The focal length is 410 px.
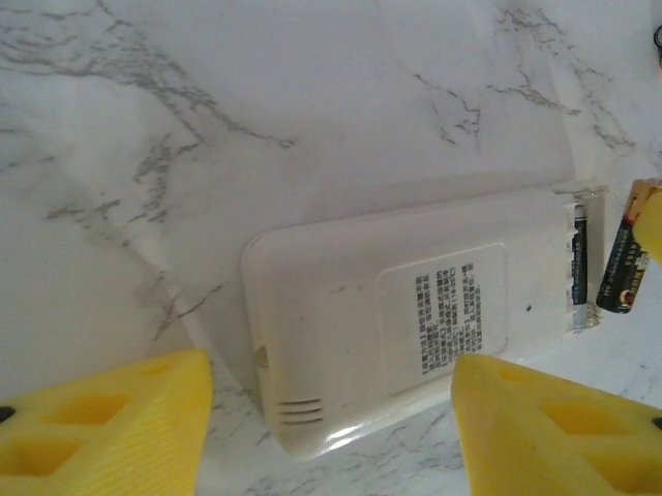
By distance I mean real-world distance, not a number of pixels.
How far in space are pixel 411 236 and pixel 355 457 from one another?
0.068 meters

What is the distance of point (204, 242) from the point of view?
90 millimetres

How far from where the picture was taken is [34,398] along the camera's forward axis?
0.223 feet

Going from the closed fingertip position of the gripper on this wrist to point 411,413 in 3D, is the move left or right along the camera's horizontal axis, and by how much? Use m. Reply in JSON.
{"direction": "right", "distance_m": 0.020}

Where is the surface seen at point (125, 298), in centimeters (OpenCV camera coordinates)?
(-4.3, 1.1, 8.4)

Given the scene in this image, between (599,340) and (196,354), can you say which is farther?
(599,340)

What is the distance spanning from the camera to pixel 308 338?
3.39 inches

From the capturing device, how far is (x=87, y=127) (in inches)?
3.06

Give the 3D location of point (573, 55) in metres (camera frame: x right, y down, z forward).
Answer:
(0.085, -0.067, 0.140)

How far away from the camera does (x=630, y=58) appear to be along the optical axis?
0.155 m

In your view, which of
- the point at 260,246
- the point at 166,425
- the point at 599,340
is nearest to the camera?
the point at 166,425

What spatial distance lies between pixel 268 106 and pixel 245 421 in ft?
0.250

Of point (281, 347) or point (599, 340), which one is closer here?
point (281, 347)

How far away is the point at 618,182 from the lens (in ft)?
0.529

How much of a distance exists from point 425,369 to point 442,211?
4.0 cm

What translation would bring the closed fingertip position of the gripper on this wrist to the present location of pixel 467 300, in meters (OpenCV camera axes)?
(0.035, -0.016, 0.009)

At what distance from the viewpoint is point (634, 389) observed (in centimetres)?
18.7

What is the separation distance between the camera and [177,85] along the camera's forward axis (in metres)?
0.084

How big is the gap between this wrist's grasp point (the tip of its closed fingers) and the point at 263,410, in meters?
0.021

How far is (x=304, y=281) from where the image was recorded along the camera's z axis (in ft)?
0.282

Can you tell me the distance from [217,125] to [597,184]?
0.473ft

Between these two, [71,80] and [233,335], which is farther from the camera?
[233,335]

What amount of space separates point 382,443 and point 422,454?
18mm

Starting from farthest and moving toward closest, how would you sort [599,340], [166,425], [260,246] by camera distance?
[599,340]
[260,246]
[166,425]

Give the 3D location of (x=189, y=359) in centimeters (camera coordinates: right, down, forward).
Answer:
(-2.9, 2.3, 8.4)

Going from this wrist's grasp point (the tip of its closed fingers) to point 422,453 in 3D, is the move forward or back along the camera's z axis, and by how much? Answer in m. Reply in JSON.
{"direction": "forward", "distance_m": 0.034}

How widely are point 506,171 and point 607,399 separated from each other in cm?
8.1
